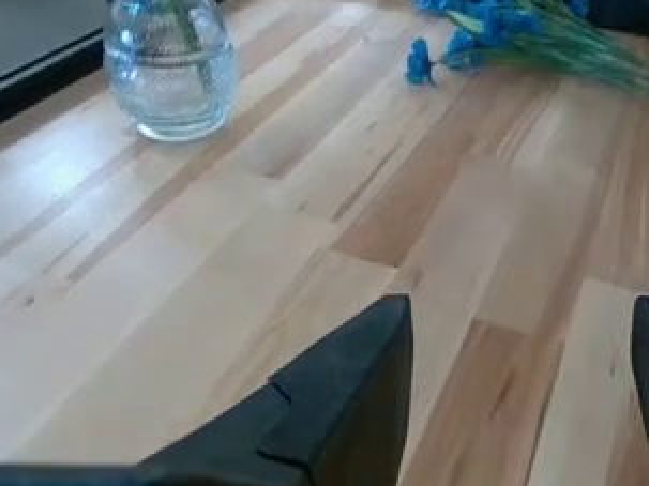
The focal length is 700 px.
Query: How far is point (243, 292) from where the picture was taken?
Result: 339 mm
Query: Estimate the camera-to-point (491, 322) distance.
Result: 313 mm
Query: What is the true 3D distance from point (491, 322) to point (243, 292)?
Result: 116 mm
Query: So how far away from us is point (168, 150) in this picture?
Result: 437 mm
